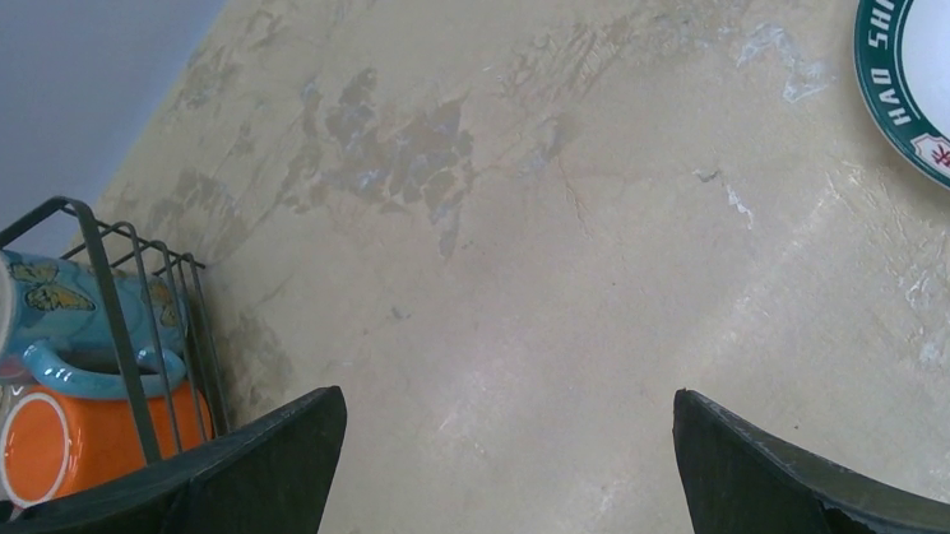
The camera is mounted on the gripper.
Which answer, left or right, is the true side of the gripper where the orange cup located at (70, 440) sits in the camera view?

left

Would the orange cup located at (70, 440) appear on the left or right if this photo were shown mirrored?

right

